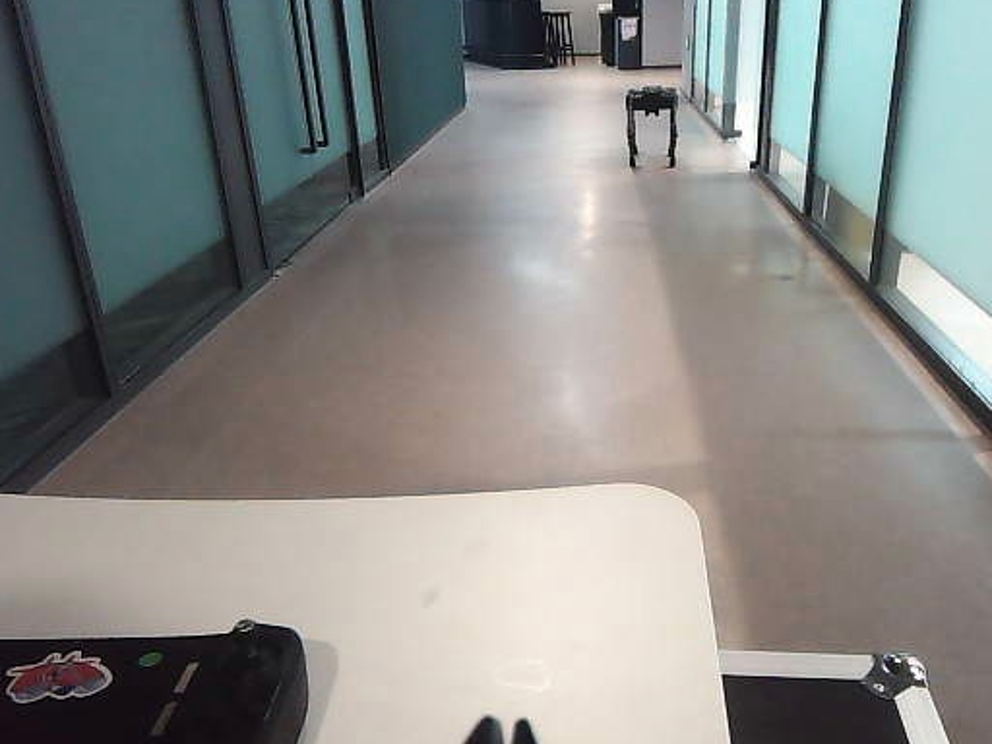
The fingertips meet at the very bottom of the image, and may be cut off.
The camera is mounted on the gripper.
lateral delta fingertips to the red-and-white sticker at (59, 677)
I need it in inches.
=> Maybe 9 in to the left.
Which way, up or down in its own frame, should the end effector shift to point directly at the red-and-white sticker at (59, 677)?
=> You'd move down.
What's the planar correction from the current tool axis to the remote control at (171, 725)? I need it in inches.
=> Move the gripper 7 in to the left and 9 in down.
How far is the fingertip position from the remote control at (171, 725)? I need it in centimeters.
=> 35 cm in a straight line.
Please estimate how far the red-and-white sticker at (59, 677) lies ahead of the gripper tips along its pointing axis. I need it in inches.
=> Roughly 8 in ahead of the tips.
